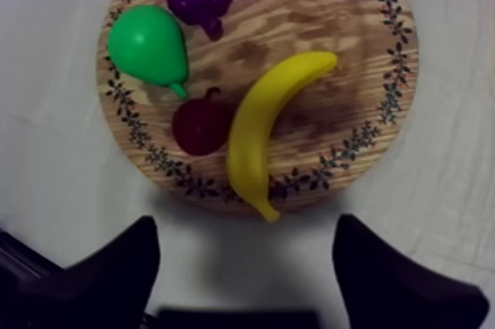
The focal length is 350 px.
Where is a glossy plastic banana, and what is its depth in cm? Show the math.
Position in the image: (258, 129)
Edge pixels: (244, 199), (298, 54)
Size in the image = sqrt((298 - 244)**2 + (199 - 54)**2) = 155 px
Actual size ~ 12.4 cm
Depth = focal length * actual size / size in the image = 350 * 12.4 / 155 = 28.0 cm
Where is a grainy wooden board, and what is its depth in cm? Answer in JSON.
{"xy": [352, 94], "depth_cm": 29.0}
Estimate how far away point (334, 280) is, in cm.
30.0
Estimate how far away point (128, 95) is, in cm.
30.7
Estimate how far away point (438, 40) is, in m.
0.29
